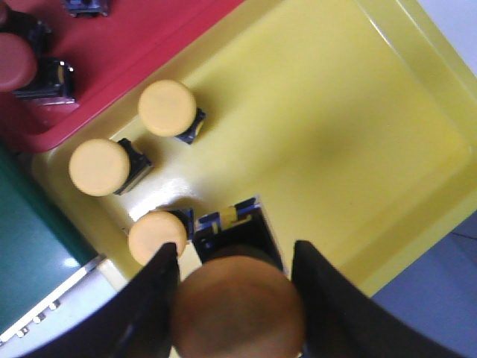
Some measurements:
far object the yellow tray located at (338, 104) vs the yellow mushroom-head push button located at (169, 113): yellow tray
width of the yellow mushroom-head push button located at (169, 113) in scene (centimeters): 3.8
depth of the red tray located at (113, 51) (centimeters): 32.2
